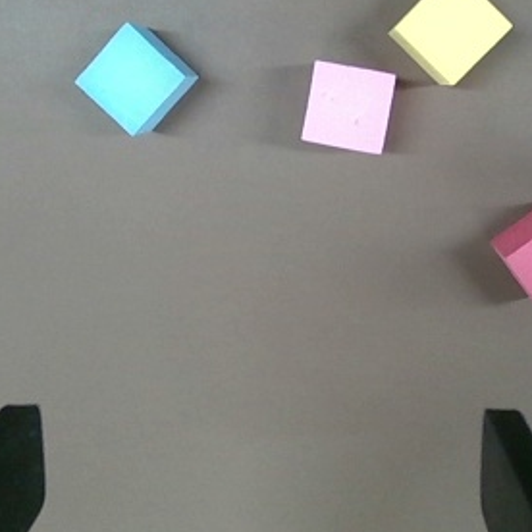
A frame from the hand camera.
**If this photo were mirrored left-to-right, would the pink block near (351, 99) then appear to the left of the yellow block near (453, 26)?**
no

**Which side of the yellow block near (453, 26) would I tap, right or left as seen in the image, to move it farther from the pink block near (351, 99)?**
left

